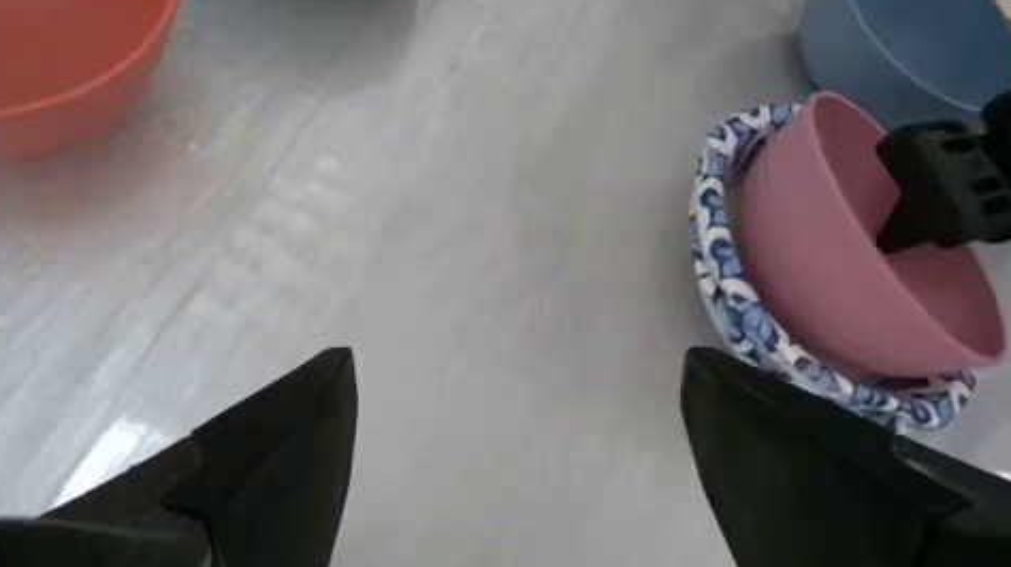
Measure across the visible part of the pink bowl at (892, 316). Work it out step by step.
Actual size: about 12.8 cm
Opposite edges: (769, 141), (937, 372)
Size in pixels = sqrt((937 - 769)^2 + (372 - 141)^2) = 286 px
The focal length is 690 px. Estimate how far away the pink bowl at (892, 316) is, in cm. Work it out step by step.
Depth = focal length * actual size / size in pixels = 690 * 12.8 / 286 = 30.9 cm
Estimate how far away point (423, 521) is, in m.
0.294
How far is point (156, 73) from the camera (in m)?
0.338
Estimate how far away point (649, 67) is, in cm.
46.1
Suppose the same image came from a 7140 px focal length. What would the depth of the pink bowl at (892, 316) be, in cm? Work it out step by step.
Depth = focal length * actual size / size in pixels = 7140 * 12.8 / 286 = 319.6 cm
